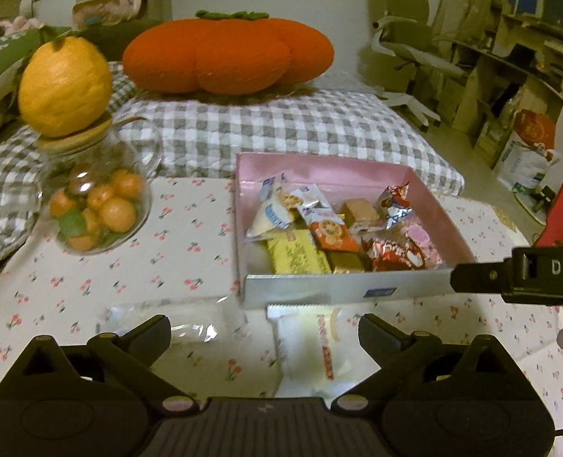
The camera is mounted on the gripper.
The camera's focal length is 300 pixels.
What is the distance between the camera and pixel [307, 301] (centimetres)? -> About 25.2 cm.
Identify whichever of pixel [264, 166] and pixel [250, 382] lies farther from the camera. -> Pixel [264, 166].
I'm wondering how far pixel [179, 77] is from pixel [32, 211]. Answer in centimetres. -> About 26.2 cm.
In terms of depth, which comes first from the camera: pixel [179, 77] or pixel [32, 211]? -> Pixel [32, 211].
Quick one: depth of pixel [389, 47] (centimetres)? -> About 152.9 cm.
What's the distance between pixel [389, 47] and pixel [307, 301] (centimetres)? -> About 188.3 cm.
